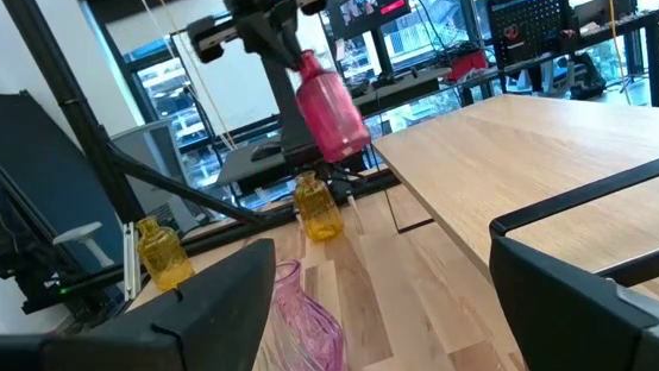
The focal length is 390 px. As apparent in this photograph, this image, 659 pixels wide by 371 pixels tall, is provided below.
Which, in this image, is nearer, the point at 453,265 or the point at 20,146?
the point at 453,265

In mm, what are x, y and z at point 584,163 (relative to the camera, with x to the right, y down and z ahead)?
(165, -14, 239)

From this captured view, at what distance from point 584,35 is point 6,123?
395.5 cm

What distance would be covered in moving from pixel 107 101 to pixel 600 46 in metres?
4.189

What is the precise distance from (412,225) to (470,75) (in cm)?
245.5

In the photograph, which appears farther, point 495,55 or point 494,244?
point 495,55

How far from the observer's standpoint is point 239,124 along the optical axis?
3.416 metres

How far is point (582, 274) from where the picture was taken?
7.7 cm

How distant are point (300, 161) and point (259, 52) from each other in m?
0.289

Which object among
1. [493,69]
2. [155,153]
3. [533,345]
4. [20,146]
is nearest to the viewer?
[533,345]

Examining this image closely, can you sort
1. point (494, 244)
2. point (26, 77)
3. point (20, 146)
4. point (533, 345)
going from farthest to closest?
point (26, 77) → point (20, 146) → point (494, 244) → point (533, 345)

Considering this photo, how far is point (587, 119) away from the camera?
31.2 cm

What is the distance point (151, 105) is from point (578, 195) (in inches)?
145.28

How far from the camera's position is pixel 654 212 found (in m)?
0.167

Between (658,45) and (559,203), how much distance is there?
3.562 meters

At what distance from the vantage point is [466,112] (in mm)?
490

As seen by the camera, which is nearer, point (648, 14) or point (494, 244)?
point (494, 244)

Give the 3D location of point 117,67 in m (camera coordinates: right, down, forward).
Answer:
(-1.756, -0.981, 3.281)

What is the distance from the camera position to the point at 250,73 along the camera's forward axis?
3.276 m

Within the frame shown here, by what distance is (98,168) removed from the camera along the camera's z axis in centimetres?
72.5

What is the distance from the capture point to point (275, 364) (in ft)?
1.294

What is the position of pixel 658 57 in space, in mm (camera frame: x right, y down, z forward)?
(2419, -942, 2686)

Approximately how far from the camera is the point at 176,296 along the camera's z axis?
0.231ft
